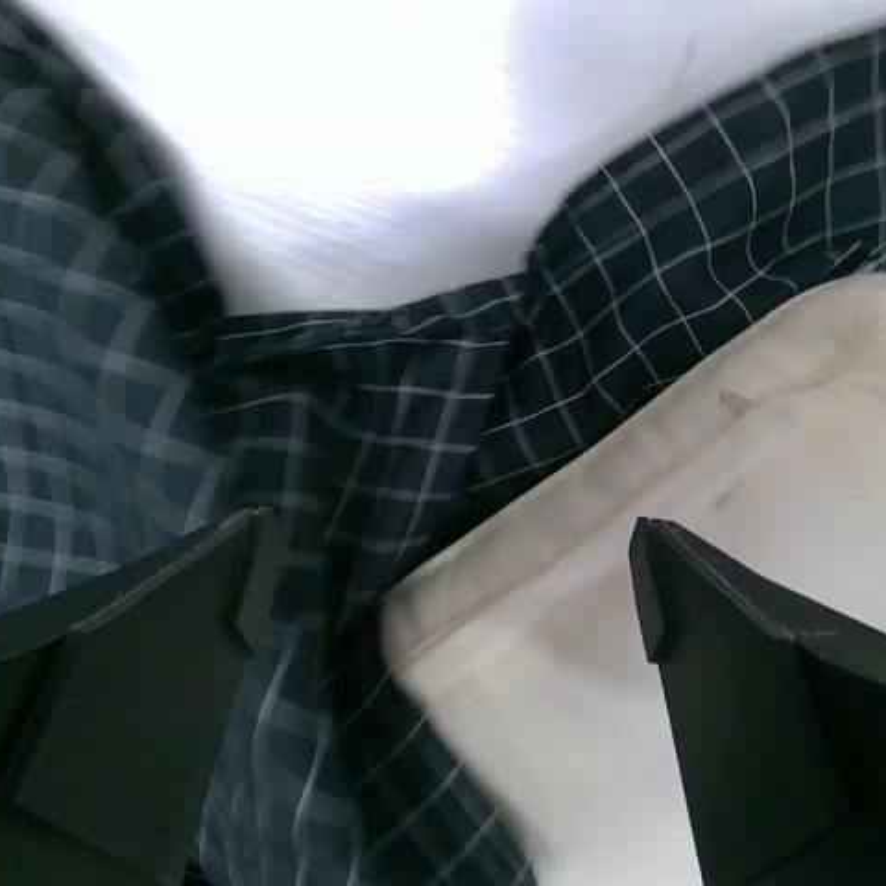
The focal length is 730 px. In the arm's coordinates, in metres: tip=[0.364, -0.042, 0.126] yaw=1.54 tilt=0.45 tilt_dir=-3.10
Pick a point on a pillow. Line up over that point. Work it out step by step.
Pillow: at (859, 451)
Where the gripper would land: (471, 392)
Error right in the image ~ 0.100 m
Error up in the image ~ 0.002 m
Image right, in the arm's axes = (cos(yaw), sin(yaw)) = (cos(1.54), sin(1.54)) = (0.031, 1.000)
Image up, in the arm's axes = (-sin(yaw), cos(yaw)) = (-1.000, 0.031)
Move = error right * image right + error up * image up = 0.100 * (0.031, 1.000) + 0.002 * (-1.000, 0.031) = (0.001, 0.100) m
Goal = tip + move = (0.364, -0.042) + (0.001, 0.100) = (0.365, 0.058) m
Distance to move = sqrt(0.001**2 + 0.100**2) = 0.100 m
Lined up to begin with (within 0.02 m)? 0.100 >= 0.02, so no
